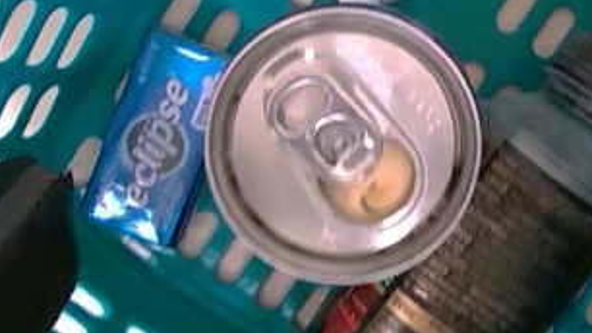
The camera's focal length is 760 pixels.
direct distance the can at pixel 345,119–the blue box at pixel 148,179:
15.1cm
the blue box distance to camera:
27.3cm
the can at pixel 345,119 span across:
5.4cm
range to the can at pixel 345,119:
14.8cm
